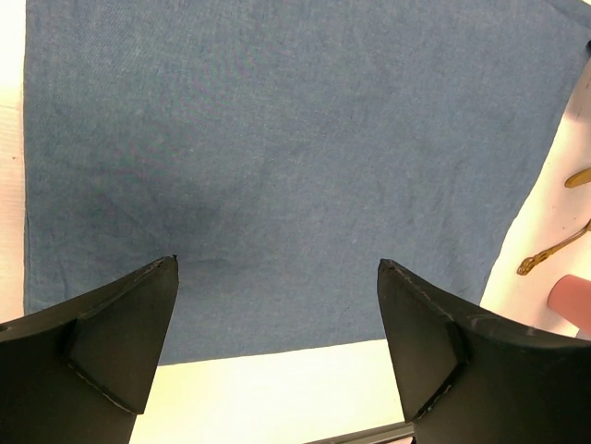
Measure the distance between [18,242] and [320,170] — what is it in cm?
21.6

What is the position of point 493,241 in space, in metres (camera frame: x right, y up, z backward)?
(0.242, -0.019, -0.426)

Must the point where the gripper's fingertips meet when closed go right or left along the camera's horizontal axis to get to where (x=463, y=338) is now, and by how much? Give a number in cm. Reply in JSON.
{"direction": "right", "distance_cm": 4.2}

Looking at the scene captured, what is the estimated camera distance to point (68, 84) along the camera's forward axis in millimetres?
205

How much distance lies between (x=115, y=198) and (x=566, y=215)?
0.538m

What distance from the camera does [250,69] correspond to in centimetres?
24.3

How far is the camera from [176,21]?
21.6 cm

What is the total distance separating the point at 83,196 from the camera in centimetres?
23.1

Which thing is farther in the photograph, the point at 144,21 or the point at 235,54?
the point at 235,54

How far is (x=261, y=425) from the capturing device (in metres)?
0.382

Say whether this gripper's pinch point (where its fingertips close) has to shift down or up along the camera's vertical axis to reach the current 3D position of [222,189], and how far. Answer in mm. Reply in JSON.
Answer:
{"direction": "up", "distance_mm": 43}

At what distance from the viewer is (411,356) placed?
0.107 m

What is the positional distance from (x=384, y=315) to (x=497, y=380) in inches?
2.95

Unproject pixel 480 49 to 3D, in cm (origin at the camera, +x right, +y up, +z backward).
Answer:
(16.9, 15.5, -31.6)

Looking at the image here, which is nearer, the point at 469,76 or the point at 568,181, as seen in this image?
the point at 469,76

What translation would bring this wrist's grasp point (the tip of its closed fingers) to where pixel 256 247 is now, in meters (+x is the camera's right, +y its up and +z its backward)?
(-0.021, -0.001, -0.148)

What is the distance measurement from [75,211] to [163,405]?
0.193m

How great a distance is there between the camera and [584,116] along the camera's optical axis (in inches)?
16.34

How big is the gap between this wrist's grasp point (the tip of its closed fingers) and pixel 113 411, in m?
0.075

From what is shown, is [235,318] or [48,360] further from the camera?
[235,318]

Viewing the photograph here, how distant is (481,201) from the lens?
0.389 meters

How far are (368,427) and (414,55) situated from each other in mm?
436

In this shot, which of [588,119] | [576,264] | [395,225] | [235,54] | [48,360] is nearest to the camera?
[48,360]

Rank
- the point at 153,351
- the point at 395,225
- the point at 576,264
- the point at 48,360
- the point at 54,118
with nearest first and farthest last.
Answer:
the point at 48,360, the point at 153,351, the point at 54,118, the point at 395,225, the point at 576,264

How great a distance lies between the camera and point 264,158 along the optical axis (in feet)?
0.892

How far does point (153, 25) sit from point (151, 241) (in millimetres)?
140

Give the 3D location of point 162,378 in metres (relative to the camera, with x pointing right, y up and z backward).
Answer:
(-0.109, -0.131, -0.309)
